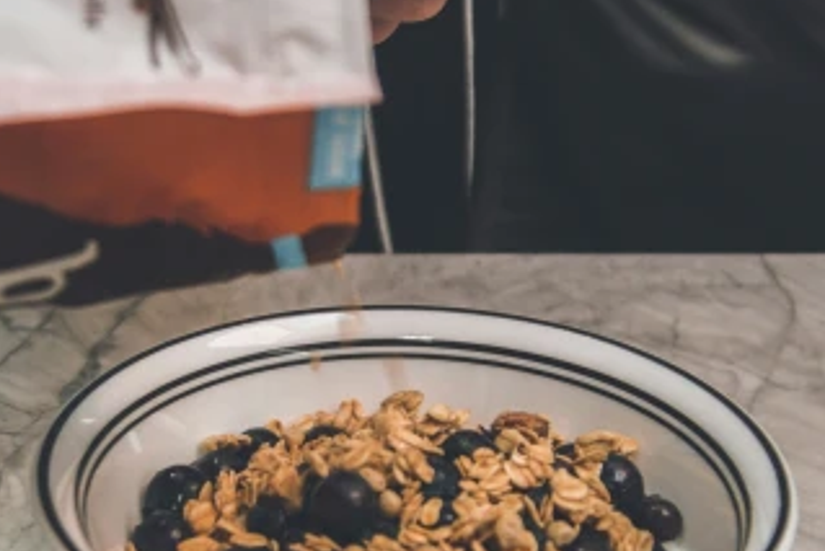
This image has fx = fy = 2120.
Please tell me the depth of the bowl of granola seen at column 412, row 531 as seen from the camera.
About 43.8 cm
